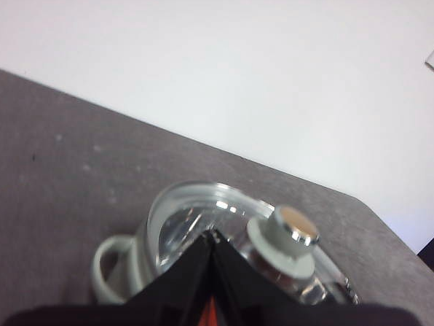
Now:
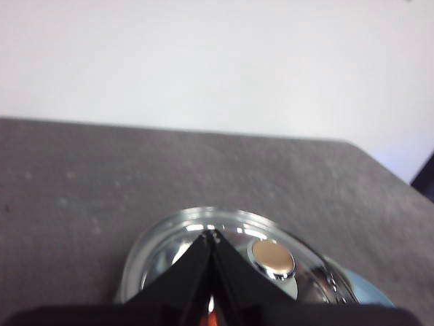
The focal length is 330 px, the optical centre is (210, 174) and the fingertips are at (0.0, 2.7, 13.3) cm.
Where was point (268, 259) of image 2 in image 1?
[295, 223]
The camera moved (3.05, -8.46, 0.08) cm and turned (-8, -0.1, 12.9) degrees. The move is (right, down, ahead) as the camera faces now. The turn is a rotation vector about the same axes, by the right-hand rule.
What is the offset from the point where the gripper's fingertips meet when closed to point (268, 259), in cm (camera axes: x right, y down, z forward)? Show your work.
Match in image 1: (295, 223)
Lens distortion: small
Without the rotation = (295, 223) rotated by (8, 0.1, -12.9) degrees = (299, 157)
Shift in y = 157 - 259 = -102 px
Pixels from centre = 157 - 174 = -17 px
Depth = (focal length * move down - pixels from centre * move ahead) / shift = (330 * (-8.46) - (-17) * 0.08) / (-102) = (-2791.8 - (-1.36)) / (-102) = -2790.44 / (-102) = 27.4 cm
Right of the camera = (x - centre x) * depth / focal length = (268 - 210) * 27.4 / 330 = 4.8 cm
Down from the camera = (y - centre y) * depth / focal length = (259 - 174) * 27.4 / 330 = 7.1 cm
Offset = (right, down, depth) - fingertips = (4.8, 7.1, 27.4) - (0.0, 2.7, 13.3) = (4.8, 4.4, 14.1) cm
Between the fingers? no
